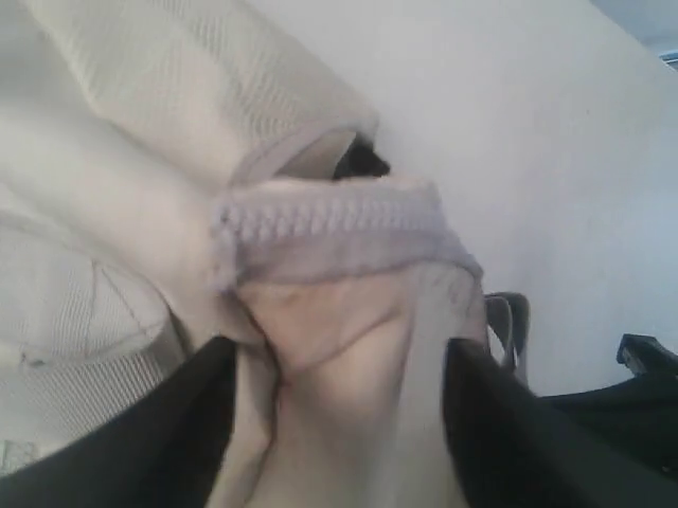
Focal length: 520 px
Using depth, how far is point (176,384) from point (559,232)? Report lengths in cm. 47.6 centimeters
how far away is point (625,94) from the camera in this shot
Report lengths in cm. 59.2 centimeters
How far does point (545,152) sit from point (644,46)? Report lengths in cm. 28.9 centimeters
Let me know the depth of point (176,384). Report lengths in cm. 9.1 centimeters
Point (545,152): less than 90 centimeters from camera? Return a boolean. true
